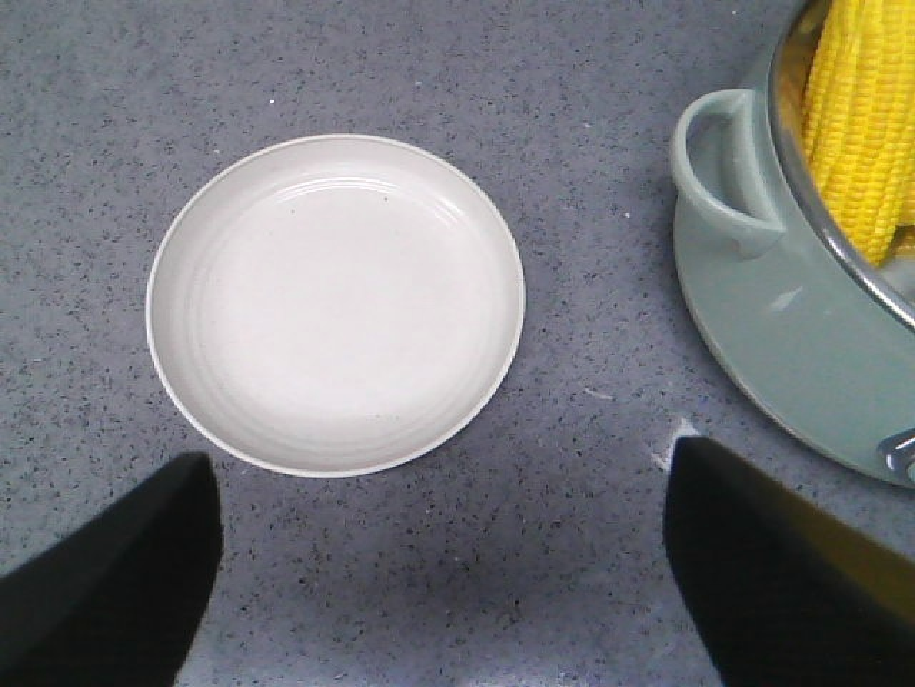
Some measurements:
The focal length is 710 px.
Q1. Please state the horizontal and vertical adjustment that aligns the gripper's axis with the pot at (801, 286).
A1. Right by 146 mm; down by 23 mm.

